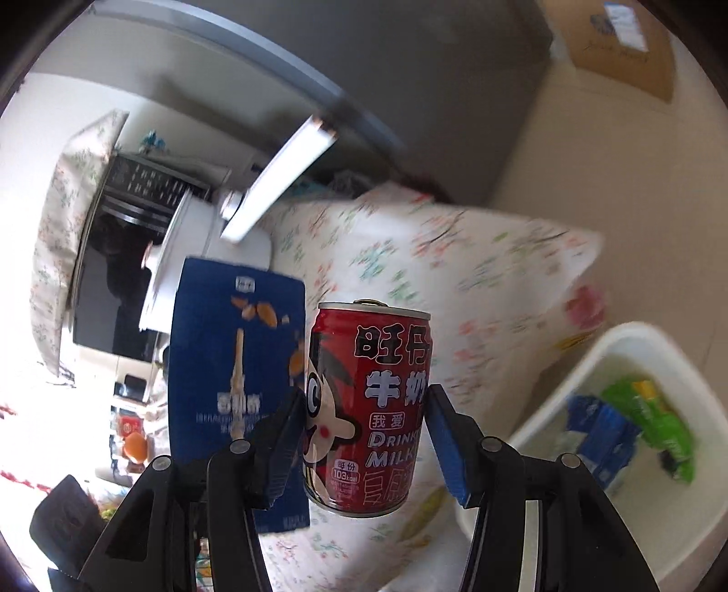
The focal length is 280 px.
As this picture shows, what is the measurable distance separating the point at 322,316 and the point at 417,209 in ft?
0.618

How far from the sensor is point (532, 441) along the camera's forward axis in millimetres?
203

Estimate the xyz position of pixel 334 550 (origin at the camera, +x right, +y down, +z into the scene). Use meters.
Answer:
(-0.031, 0.225, 0.205)

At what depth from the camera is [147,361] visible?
529mm

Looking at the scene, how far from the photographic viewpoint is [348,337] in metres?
0.093

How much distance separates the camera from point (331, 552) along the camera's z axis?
0.206m

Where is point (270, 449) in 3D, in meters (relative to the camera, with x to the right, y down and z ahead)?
(-0.029, 0.039, 0.076)

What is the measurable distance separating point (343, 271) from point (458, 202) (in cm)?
28.7

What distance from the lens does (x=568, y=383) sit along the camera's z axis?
0.165m

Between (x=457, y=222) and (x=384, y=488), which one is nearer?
(x=384, y=488)

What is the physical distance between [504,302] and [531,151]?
53.7 centimetres

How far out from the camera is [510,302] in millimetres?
173

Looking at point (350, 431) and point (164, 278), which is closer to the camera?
point (350, 431)

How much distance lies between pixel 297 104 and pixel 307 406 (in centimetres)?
42.1

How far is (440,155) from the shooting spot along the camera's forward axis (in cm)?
37.5

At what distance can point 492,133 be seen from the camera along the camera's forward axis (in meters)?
0.416

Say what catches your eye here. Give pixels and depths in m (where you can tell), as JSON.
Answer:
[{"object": "can", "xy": [369, 364], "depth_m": 0.091}, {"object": "blue box", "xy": [232, 364]}, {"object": "white bin", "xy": [637, 345]}]

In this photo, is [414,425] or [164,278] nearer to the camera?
[414,425]
